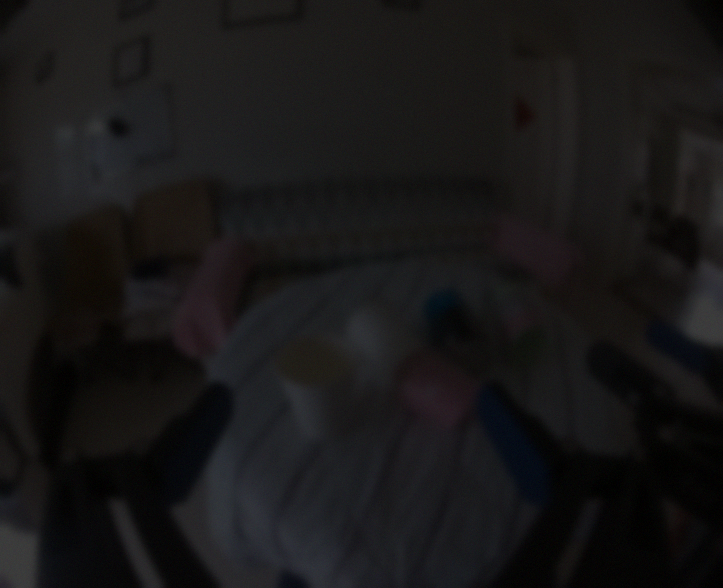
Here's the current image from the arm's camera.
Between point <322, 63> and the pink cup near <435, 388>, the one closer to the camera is the pink cup near <435, 388>.
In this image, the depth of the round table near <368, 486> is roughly 8.4 inches.
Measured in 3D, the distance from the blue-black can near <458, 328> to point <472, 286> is 8.8 inches.
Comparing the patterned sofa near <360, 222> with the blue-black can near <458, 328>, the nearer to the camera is the blue-black can.
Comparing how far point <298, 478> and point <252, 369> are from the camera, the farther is point <252, 369>.
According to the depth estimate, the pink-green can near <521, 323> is 12.6 inches from the camera.
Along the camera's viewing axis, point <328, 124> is 54.0 inches out.
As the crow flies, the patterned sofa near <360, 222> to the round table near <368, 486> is 52.9 inches.
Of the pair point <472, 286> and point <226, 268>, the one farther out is point <226, 268>.
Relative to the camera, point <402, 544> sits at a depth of 6.5 inches.
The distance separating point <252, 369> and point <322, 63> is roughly 61.8 inches.
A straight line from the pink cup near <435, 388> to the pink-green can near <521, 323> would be 6.0 inches long.
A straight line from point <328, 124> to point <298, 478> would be 61.8 inches long.
